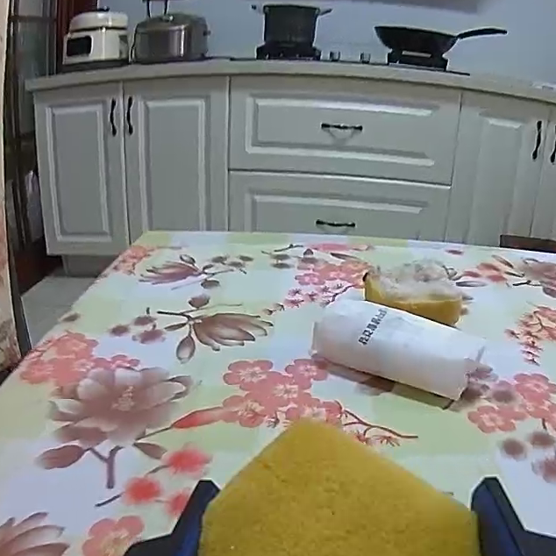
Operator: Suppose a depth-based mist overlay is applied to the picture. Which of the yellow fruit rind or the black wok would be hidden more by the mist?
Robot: the black wok
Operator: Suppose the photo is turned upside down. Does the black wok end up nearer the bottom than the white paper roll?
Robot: yes
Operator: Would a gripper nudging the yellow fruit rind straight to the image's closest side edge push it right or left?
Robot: right
